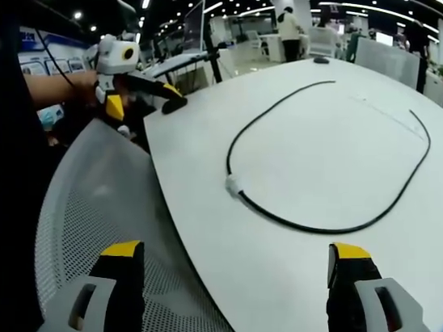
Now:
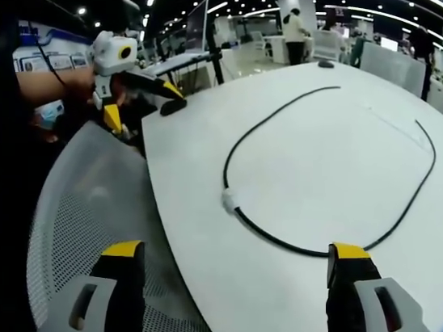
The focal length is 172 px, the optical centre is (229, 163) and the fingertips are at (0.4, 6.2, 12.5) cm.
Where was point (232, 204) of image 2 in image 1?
[236, 188]
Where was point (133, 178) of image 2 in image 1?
[139, 174]
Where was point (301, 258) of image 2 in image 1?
[304, 237]
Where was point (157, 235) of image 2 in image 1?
[166, 227]
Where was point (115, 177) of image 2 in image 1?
[121, 173]
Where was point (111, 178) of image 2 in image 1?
[117, 174]
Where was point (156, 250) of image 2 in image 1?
[164, 245]
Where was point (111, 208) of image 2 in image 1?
[119, 203]
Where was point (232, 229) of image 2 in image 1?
[237, 212]
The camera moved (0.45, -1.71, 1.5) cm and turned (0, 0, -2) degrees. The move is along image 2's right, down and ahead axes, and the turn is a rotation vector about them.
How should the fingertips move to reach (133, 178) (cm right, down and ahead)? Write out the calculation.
Match in image 1: (139, 174)
Lens distortion: too large to triangulate
Estimated depth ~ 30.2 cm
Right of the camera ~ -19.0 cm
Down from the camera ~ 3.1 cm
From the fingertips = (right, down, depth) - fingertips = (-19.0, 3.1, 30.2) - (0.4, 6.2, 12.5) = (-19.4, -3.1, 17.7) cm
Between the fingers? no
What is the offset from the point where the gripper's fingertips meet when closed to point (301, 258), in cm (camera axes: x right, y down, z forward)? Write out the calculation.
Match in image 1: (304, 237)
Lens distortion: too large to triangulate
Estimated depth ~ 16.8 cm
Right of the camera ~ 8.6 cm
Down from the camera ~ 11.4 cm
From the fingertips = (right, down, depth) - fingertips = (8.6, 11.4, 16.8) - (0.4, 6.2, 12.5) = (8.2, 5.2, 4.3) cm
Between the fingers? no
